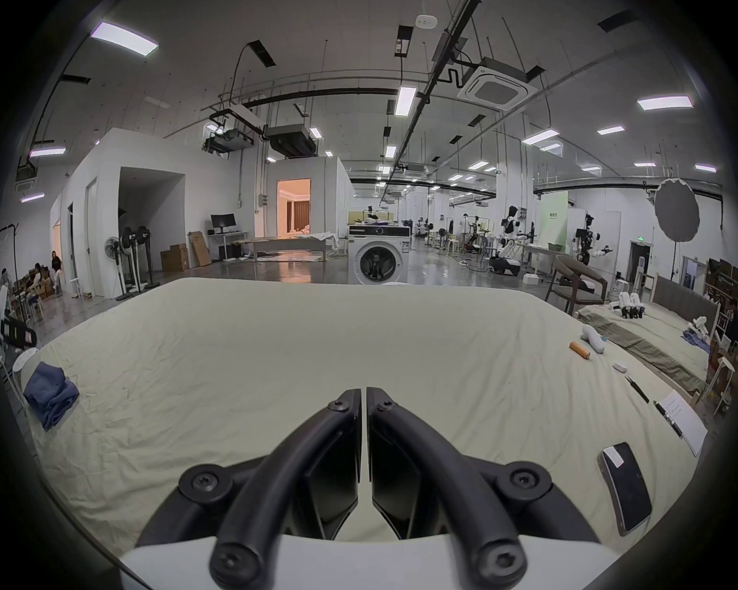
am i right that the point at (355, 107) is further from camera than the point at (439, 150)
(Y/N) N.
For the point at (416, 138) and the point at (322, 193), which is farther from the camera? The point at (416, 138), by depth.
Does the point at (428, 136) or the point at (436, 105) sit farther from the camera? The point at (428, 136) lies farther out.
